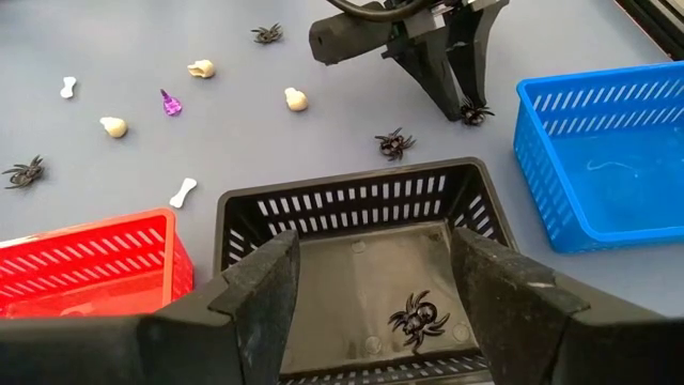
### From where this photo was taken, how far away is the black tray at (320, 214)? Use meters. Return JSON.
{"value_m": 0.220}

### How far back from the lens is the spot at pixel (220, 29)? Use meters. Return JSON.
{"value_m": 0.365}

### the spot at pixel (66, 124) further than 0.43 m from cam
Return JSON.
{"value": false}

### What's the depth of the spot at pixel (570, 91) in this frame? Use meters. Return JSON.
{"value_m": 0.230}

